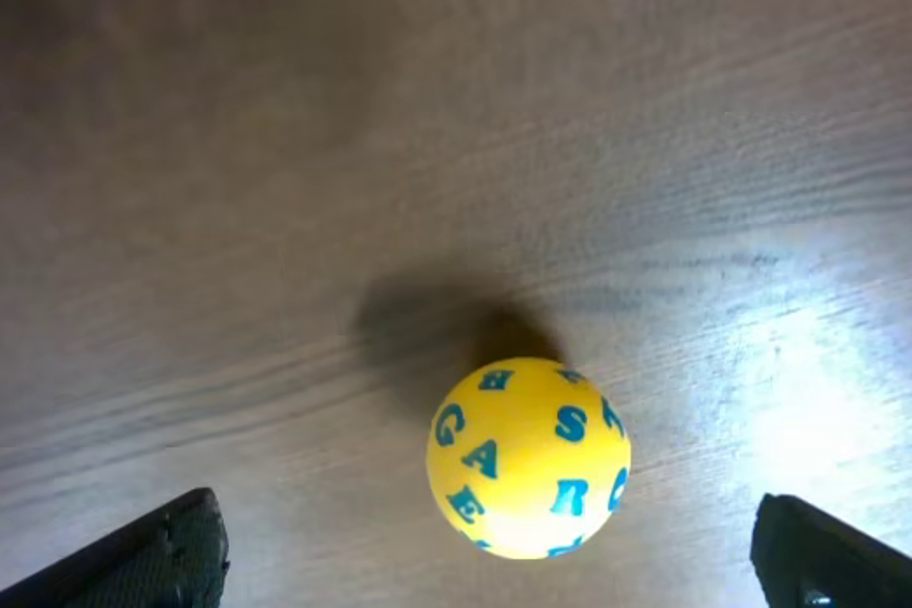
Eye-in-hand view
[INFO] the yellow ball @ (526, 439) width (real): 6.0 cm
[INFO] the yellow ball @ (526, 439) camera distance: 16.2 cm
